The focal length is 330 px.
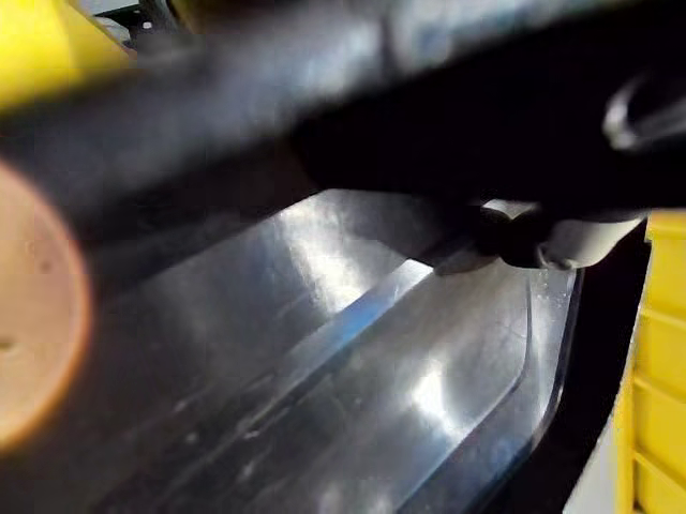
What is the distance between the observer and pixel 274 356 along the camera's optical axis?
0.073 meters

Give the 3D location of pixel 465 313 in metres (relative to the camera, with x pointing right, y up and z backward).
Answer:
(0.036, -0.012, -0.106)

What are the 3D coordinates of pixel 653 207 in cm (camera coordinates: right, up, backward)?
(4.6, 1.0, -5.0)

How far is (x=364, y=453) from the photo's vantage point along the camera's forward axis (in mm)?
94

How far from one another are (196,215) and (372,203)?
0.127 feet

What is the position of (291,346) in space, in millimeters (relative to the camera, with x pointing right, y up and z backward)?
(-13, -16, -75)

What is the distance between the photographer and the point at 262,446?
7.5 centimetres

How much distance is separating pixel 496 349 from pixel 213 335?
9.8 centimetres

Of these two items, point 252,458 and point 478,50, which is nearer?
point 478,50

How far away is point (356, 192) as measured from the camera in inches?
2.98

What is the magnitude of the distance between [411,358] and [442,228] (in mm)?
38

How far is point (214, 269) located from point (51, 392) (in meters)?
0.031

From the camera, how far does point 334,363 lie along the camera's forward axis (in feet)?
0.272

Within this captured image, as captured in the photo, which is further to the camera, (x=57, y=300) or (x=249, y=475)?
(x=249, y=475)

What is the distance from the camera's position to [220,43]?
50 millimetres

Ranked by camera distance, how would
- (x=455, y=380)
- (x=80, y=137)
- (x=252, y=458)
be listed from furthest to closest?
(x=455, y=380), (x=252, y=458), (x=80, y=137)

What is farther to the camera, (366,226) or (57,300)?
(366,226)

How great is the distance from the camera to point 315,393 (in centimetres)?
8.1

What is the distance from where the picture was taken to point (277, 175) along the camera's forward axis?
6.6 centimetres

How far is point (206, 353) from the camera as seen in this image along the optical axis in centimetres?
6.5

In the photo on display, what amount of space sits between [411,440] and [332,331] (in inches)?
1.94

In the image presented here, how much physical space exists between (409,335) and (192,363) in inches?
2.24

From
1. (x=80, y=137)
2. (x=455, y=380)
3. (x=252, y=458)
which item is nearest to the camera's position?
(x=80, y=137)
